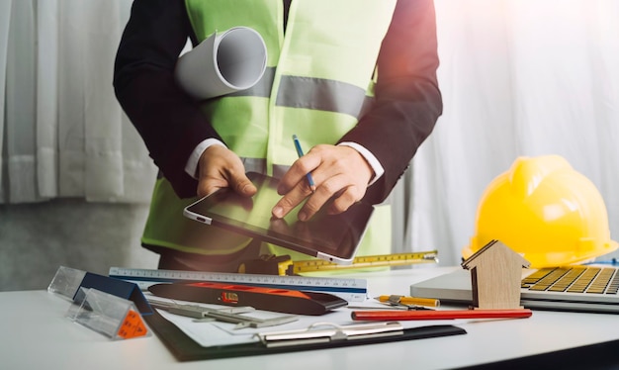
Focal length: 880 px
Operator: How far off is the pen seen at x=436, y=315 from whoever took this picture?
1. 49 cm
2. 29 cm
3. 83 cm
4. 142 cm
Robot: 3
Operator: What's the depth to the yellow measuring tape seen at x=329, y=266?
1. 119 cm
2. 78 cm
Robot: 1
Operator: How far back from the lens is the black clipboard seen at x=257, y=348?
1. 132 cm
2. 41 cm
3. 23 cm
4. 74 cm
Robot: 4
